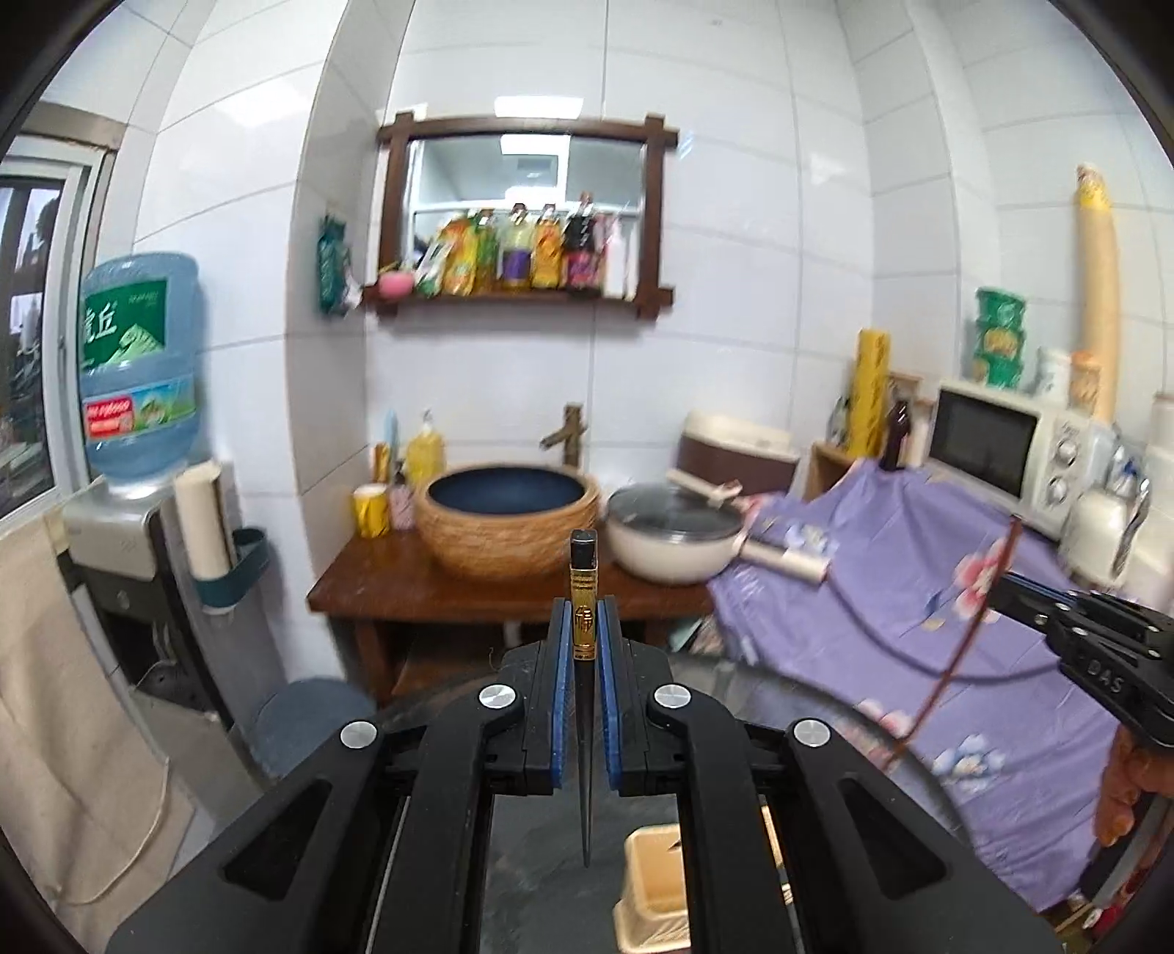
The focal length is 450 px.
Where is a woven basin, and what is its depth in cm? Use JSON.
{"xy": [491, 521], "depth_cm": 76.8}
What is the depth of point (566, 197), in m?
0.976
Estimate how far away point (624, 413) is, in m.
1.177
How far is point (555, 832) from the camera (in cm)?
36.7
